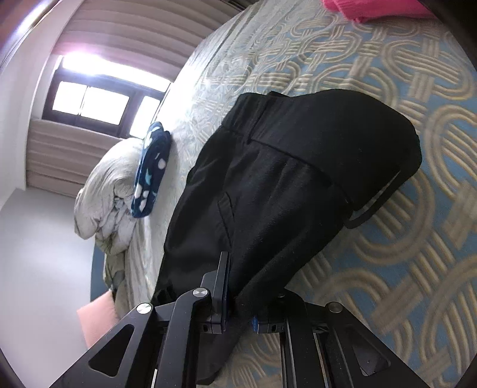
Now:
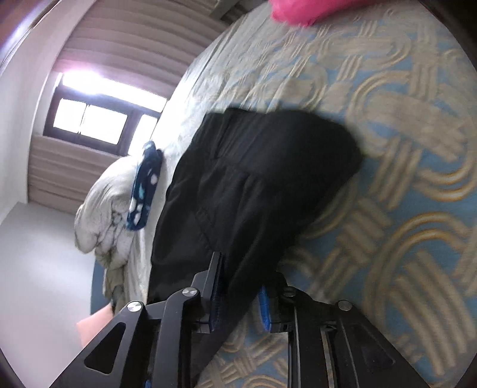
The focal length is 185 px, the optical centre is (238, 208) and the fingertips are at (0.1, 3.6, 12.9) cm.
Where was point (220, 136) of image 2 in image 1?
[255, 118]
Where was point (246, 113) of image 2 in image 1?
[289, 97]
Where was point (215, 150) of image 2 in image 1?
[249, 132]
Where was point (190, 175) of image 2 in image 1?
[217, 159]
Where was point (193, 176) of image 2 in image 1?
[221, 160]
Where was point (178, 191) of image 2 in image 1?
[202, 175]
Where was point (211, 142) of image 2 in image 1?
[245, 124]
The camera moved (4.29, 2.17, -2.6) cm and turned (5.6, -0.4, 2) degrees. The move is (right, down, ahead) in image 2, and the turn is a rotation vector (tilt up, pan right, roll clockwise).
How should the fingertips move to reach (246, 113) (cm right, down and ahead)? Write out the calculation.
In image 1: (289, 97)
Lens distortion: too large to triangulate
Estimated depth: about 17.4 cm
Right of the camera: about 0.8 cm
Down from the camera: about -9.9 cm
Offset = (right, down, depth) - fingertips = (0.8, -9.9, 17.4) - (0.1, 3.6, 12.9) = (0.7, -13.5, 4.5) cm
Is that point where the fingertips would close? no
